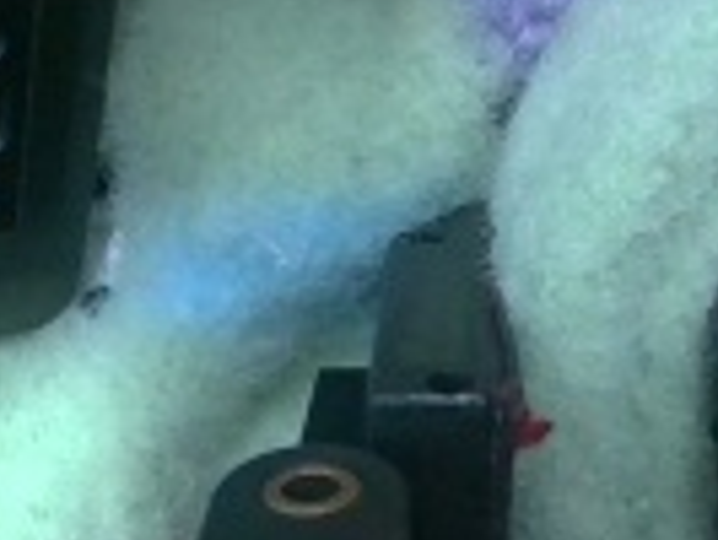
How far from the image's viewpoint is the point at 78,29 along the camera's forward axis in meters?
0.087

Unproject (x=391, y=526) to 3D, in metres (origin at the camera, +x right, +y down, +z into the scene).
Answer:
(0.002, 0.014, 0.066)

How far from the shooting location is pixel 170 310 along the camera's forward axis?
108 mm

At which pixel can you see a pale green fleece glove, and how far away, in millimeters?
(218,240), 110 millimeters

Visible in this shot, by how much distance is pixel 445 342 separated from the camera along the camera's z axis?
0.268 ft

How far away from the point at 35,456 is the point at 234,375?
0.018m

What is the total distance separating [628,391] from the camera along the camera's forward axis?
83mm

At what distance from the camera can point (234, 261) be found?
0.360 ft

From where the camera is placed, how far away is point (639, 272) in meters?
0.085

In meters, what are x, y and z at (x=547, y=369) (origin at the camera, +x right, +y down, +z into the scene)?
(0.014, 0.007, 0.085)

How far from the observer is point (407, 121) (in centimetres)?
10.4

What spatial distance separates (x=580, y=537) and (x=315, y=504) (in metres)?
0.023

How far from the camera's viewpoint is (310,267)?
0.343 ft

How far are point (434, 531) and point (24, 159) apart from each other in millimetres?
41
